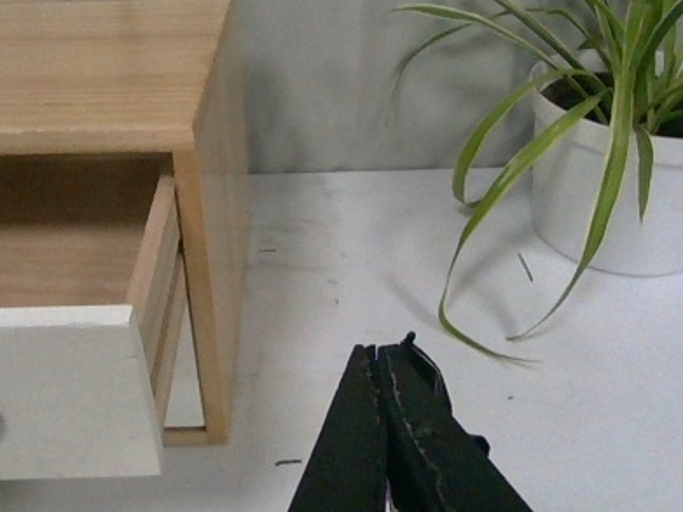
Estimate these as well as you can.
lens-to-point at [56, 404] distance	23 centimeters
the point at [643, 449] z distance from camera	44 centimeters
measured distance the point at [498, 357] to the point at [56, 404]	34 centimeters
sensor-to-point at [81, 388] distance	23 centimeters
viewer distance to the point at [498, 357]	50 centimeters
